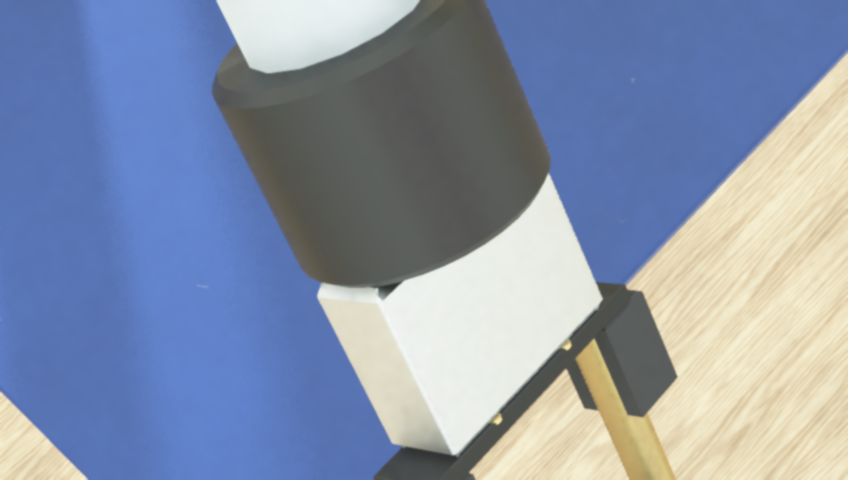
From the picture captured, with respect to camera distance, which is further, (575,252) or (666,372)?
(666,372)

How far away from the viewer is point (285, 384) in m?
0.73

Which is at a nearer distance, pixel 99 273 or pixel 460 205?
pixel 460 205

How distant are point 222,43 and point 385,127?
1.153ft

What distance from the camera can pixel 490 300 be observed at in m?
0.48

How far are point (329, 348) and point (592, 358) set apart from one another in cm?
23.0

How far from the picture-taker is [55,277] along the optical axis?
0.74 m

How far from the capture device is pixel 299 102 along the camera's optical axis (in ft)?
1.39

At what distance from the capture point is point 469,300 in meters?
0.47

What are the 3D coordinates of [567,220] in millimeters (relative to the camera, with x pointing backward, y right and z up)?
(-498, 41, 6)

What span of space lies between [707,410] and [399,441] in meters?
0.96

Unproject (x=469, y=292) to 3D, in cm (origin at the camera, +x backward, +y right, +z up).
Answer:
(-47.2, 1.2, -1.4)

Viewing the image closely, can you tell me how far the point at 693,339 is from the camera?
56.09 inches

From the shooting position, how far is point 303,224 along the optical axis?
449mm

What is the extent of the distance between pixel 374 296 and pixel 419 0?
7.7cm

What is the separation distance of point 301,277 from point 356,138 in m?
0.32

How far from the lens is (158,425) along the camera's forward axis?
0.73 meters

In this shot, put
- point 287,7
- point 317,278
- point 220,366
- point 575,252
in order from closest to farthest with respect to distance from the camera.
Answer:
1. point 287,7
2. point 317,278
3. point 575,252
4. point 220,366

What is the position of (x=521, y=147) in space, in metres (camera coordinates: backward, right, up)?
(-0.450, 0.025, 0.024)

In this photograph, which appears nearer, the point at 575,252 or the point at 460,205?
the point at 460,205

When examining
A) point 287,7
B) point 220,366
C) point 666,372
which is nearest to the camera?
point 287,7

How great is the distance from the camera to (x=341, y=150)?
1.408 ft

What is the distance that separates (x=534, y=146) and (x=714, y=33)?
0.33 meters
